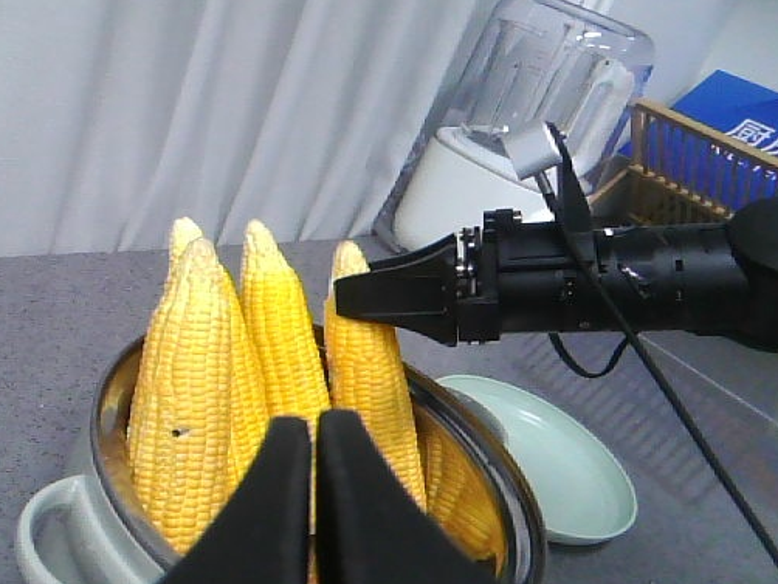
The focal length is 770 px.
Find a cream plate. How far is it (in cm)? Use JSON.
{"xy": [585, 491], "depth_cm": 69.1}
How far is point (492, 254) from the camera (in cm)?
39.2
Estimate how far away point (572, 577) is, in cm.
59.7
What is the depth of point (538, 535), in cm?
40.1
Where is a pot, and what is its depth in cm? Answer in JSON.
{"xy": [92, 553], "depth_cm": 31.9}
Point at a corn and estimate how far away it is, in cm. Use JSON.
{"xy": [179, 460], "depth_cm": 36.0}
